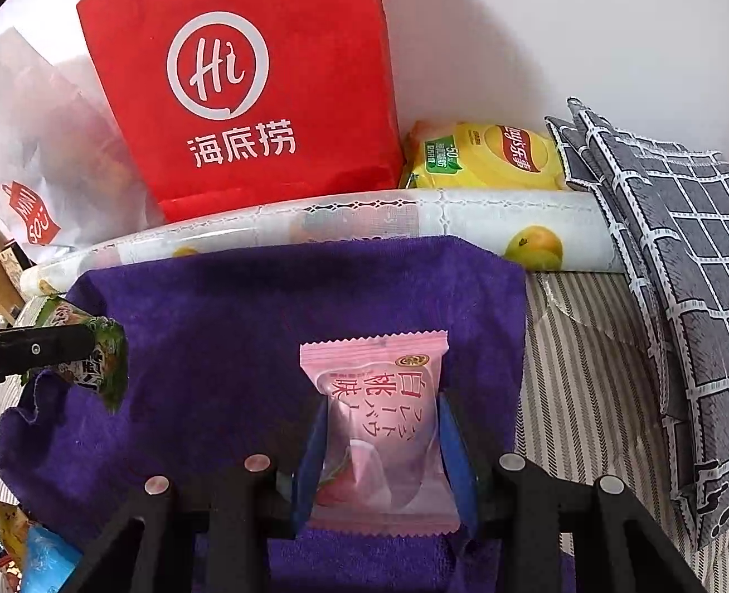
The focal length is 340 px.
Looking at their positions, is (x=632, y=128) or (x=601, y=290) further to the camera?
(x=632, y=128)

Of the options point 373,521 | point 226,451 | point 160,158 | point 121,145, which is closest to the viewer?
point 373,521

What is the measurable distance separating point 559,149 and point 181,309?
0.344 meters

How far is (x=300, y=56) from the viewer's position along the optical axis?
17.1 cm

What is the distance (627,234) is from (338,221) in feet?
0.628

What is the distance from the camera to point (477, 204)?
0.205 m

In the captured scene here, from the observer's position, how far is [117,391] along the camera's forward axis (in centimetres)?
16.4

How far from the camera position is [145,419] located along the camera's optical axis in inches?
6.90

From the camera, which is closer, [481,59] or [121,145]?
[481,59]

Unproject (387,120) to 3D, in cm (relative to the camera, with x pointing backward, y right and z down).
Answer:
(-20.5, 1.4, -11.6)

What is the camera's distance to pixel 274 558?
116 millimetres

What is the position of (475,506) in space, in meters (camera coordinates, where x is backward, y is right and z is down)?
(-0.064, 0.025, 0.047)

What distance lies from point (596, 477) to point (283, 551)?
156 mm

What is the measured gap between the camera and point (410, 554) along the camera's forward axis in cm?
10.9

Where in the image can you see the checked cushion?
(711, 280)

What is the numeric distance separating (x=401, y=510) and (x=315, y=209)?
0.181 metres

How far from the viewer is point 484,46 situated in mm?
234

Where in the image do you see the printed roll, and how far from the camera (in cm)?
(377,222), 21.0 cm

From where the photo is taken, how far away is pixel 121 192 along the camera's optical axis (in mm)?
273
